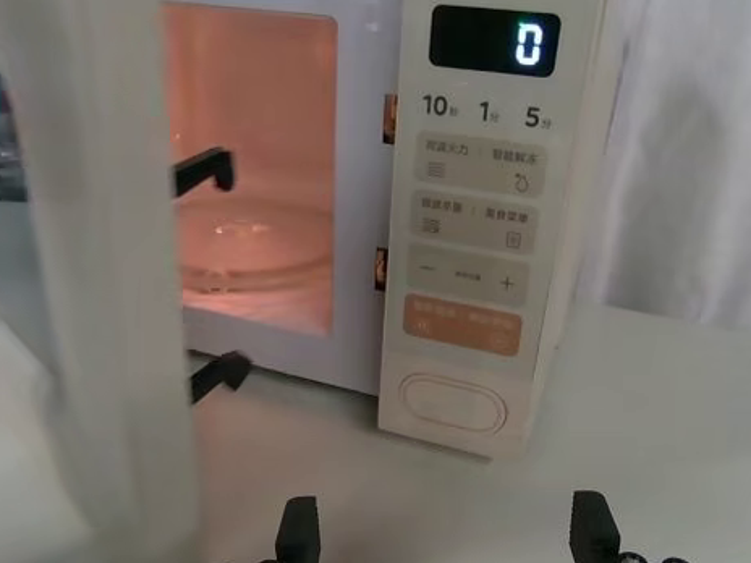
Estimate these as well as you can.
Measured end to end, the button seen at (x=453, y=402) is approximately 5.7cm.
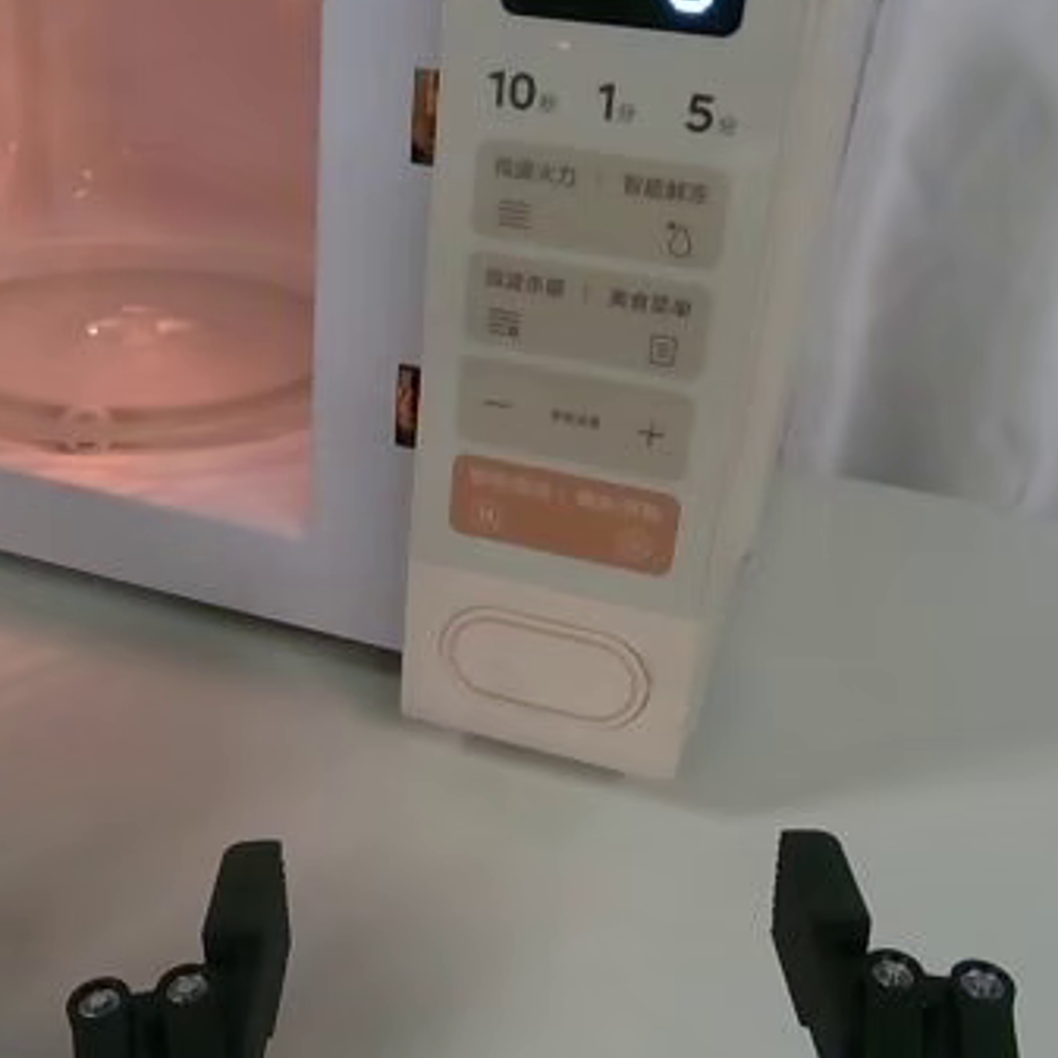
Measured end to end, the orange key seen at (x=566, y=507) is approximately 5.8cm.
